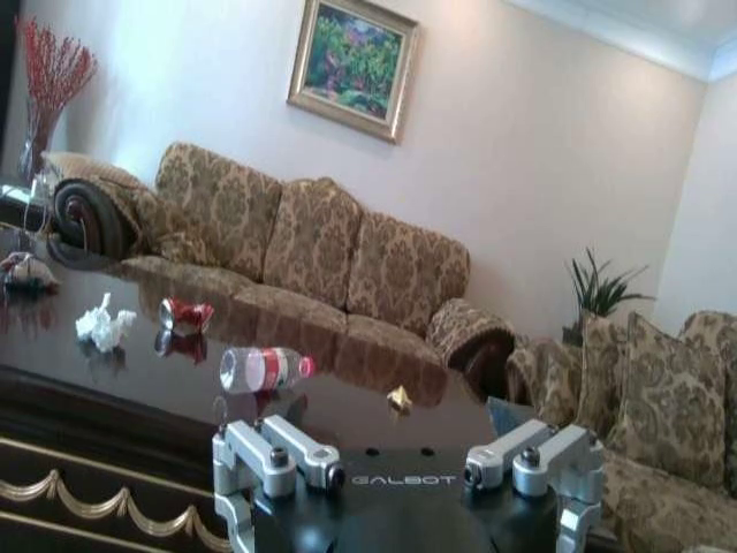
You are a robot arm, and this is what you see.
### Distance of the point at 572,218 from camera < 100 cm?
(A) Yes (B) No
B

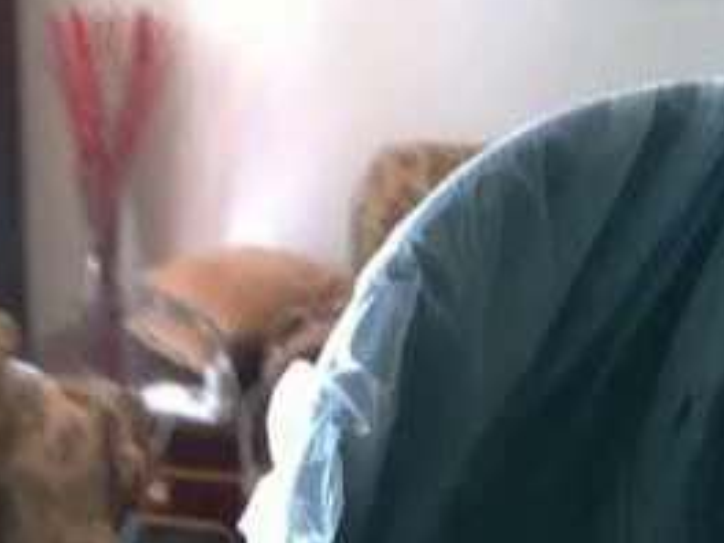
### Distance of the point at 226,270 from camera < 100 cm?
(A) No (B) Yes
A

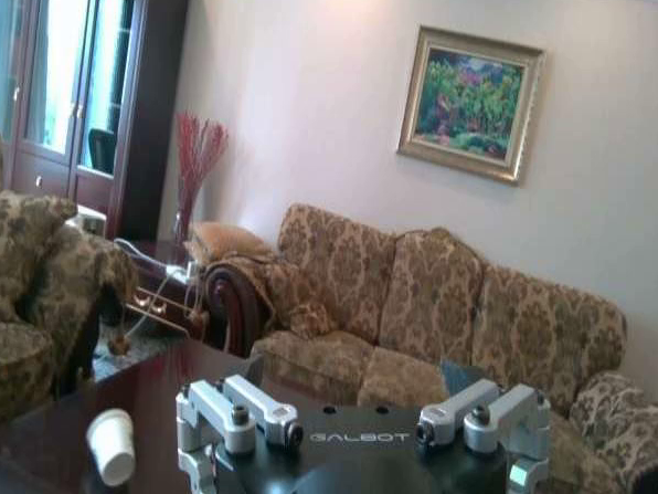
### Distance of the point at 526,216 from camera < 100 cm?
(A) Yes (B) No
B

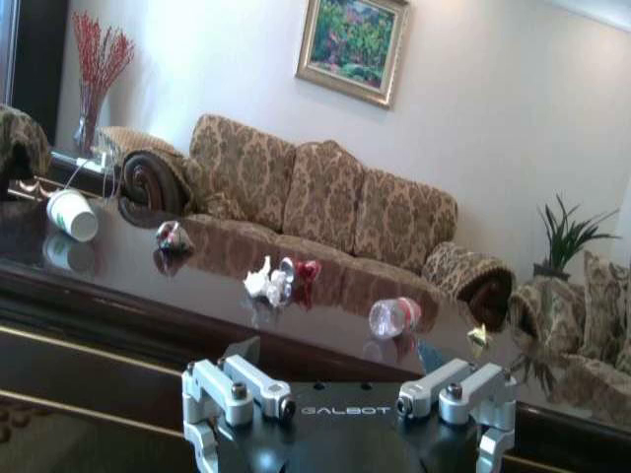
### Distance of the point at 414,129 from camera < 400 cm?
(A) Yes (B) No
A

